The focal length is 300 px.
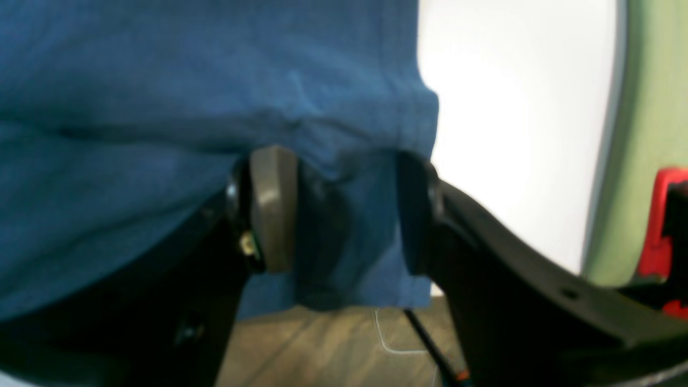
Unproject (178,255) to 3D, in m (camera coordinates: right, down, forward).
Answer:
(-0.037, 0.014, 0.066)

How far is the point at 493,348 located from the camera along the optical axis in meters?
0.069

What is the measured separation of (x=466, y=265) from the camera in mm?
76

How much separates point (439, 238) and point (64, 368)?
0.080 m

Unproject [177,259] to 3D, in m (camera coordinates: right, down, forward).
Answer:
(-0.037, 0.014, 0.064)

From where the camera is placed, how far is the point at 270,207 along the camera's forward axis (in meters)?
0.084

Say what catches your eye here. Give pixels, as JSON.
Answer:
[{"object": "green strip", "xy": [645, 134]}]

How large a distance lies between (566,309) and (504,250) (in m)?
0.018

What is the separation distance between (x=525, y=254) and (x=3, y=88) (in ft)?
0.548

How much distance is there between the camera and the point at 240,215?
0.272 feet

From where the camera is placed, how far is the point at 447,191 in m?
0.088

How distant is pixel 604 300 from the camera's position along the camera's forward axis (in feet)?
0.172

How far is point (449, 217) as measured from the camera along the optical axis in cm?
8.1

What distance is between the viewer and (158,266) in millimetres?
62

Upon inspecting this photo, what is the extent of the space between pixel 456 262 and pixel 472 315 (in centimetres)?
1.4
